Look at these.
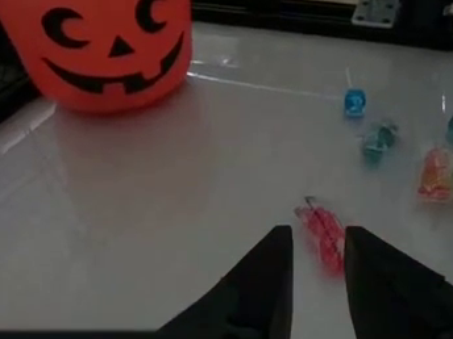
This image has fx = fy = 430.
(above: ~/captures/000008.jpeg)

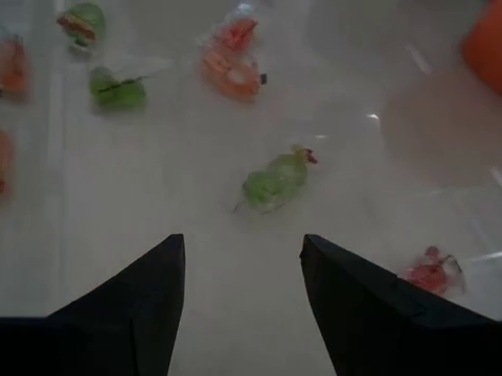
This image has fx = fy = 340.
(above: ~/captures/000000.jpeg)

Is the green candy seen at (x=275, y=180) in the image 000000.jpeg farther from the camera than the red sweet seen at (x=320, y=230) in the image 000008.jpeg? no
